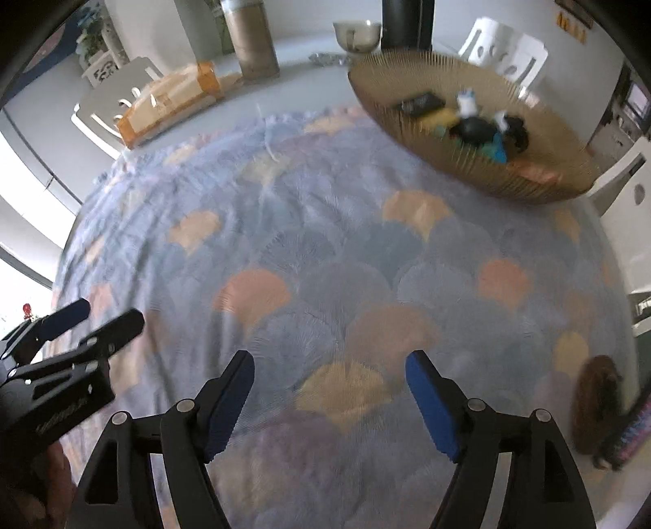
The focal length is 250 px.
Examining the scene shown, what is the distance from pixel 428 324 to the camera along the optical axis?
0.151 meters

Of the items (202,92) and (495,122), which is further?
(202,92)

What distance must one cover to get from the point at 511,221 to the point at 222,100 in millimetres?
449

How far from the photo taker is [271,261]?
177 millimetres

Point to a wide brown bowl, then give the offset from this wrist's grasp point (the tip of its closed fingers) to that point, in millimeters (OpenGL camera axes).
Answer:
(390,81), offset (70, 272, -79)

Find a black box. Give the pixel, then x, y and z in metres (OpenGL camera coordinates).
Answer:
(421, 101), at (0.089, 0.179, -0.180)

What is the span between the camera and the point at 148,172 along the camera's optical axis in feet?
0.806

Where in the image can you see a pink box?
(534,173)

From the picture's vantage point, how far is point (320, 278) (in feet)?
0.555

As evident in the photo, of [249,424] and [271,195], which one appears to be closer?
[249,424]

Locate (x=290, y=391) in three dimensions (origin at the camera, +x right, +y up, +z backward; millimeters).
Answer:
(-23, -63, -143)

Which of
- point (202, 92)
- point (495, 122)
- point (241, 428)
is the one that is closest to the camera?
point (241, 428)

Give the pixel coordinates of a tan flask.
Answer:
(252, 44)

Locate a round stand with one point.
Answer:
[598,411]

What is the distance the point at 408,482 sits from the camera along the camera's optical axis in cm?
11.4

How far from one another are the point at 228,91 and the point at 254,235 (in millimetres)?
365

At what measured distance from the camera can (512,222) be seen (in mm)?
173

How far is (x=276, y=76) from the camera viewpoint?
32.7 cm

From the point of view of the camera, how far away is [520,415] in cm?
11.8

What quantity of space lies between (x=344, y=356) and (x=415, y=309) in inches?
2.16

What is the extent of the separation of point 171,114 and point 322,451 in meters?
0.479

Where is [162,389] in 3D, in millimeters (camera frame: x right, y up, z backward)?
(-123, -75, -146)

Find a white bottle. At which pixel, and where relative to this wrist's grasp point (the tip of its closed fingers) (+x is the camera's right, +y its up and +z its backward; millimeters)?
(467, 101), offset (145, 232, -49)
